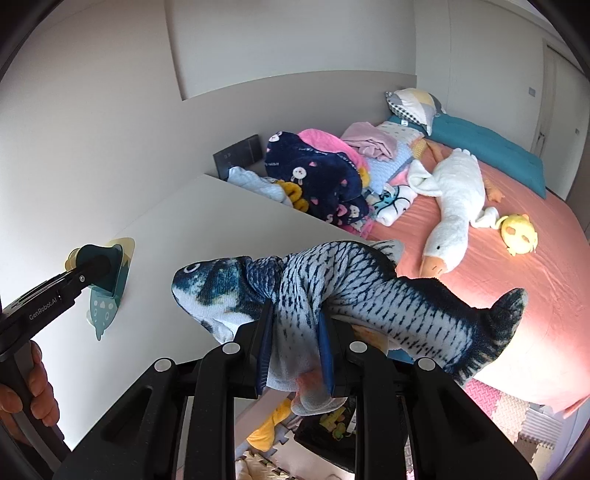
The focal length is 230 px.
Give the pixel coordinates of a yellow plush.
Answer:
(518,230)

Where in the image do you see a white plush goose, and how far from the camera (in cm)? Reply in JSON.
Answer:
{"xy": [453, 206], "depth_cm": 66.8}

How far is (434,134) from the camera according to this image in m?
1.260

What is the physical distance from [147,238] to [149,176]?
16.6cm

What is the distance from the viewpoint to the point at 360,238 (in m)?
0.345

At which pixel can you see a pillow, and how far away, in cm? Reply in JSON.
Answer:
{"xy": [412, 105], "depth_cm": 121.6}

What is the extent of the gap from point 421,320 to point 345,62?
3.841ft

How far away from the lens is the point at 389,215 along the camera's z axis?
28.16 inches

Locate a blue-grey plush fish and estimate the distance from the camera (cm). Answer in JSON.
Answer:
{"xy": [353, 291], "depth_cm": 11.2}

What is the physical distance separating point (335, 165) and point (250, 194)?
23.6 centimetres

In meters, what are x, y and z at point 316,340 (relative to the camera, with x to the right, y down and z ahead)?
(0.011, 0.045, 0.105)

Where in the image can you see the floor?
(287, 454)

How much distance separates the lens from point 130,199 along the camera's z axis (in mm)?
433

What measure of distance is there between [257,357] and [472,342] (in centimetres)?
10.1

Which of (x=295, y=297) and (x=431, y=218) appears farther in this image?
(x=431, y=218)

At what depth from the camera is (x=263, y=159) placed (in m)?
0.710

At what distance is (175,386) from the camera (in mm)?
59

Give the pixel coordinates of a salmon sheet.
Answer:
(547, 308)

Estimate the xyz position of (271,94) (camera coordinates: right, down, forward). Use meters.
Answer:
(-0.076, -0.496, 0.608)

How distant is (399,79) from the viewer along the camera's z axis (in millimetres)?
1358

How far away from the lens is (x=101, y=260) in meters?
0.145

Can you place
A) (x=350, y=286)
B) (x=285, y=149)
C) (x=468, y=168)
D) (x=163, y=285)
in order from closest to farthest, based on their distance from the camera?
(x=350, y=286), (x=163, y=285), (x=285, y=149), (x=468, y=168)

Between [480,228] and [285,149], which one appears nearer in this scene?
[285,149]
